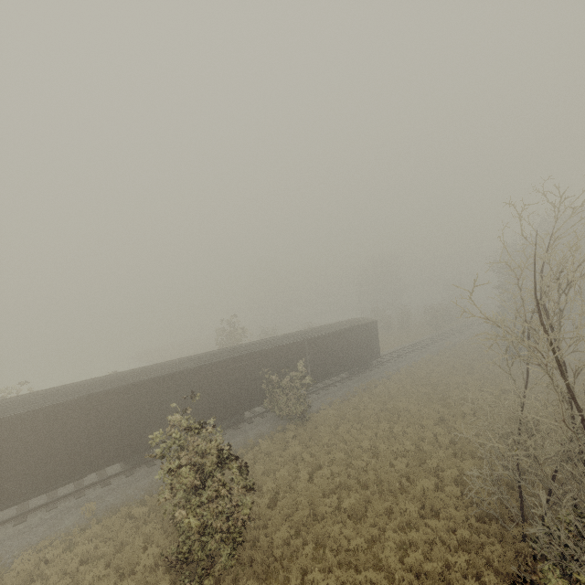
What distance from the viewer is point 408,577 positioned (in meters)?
8.88

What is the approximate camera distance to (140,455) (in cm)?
1536

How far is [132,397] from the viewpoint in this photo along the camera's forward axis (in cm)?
1478

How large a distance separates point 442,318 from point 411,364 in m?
23.5

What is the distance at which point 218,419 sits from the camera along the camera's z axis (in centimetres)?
1759

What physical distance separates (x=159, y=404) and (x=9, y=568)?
7198 mm

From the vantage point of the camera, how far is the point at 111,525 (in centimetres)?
1202

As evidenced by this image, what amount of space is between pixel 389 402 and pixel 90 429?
18.8 m

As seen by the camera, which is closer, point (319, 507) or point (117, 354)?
point (319, 507)

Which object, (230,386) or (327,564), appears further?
(230,386)

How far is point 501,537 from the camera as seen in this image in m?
10.1

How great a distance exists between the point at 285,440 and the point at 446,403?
10.9 meters

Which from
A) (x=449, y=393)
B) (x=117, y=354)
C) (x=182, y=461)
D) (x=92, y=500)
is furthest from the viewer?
(x=117, y=354)

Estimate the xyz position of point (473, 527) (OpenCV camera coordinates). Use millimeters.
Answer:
(6441, 8355, 10383)

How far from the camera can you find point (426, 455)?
14367 millimetres

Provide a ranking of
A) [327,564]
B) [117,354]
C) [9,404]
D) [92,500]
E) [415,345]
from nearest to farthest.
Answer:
[327,564] → [9,404] → [92,500] → [415,345] → [117,354]

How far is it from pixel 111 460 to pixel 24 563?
4091 mm

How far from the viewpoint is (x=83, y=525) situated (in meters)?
12.4

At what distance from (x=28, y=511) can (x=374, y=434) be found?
17.0 m

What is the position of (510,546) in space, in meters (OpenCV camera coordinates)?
(6.99, 8.14, 9.38)

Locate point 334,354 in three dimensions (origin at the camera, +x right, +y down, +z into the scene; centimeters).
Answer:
(344, 510, 2417)

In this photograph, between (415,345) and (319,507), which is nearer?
(319,507)
